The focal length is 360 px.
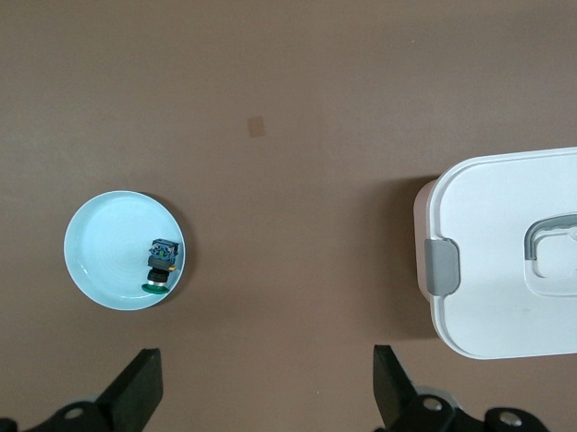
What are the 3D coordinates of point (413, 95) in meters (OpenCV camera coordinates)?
(0.185, -0.179, 0.527)

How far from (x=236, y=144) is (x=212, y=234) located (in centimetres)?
14.3

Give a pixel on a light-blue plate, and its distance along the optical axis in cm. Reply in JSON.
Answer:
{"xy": [100, 251], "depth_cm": 56.1}

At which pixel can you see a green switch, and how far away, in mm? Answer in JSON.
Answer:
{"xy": [155, 266], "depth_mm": 526}

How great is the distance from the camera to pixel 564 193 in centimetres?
38.4

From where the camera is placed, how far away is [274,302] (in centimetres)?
56.2

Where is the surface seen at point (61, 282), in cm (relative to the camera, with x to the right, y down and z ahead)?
(-36.1, 10.5, 56.9)

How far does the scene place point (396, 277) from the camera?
1.813ft

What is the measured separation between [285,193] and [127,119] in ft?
0.87

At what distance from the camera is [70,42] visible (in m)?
0.53

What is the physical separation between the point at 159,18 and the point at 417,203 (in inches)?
18.07

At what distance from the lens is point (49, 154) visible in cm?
55.1

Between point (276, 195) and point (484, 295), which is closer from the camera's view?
point (484, 295)

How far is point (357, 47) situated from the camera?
523mm

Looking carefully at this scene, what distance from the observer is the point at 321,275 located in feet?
1.82

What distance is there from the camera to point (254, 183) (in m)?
0.55

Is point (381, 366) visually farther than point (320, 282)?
No

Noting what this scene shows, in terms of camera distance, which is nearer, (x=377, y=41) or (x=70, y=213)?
(x=377, y=41)

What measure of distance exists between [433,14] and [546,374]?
1.913ft
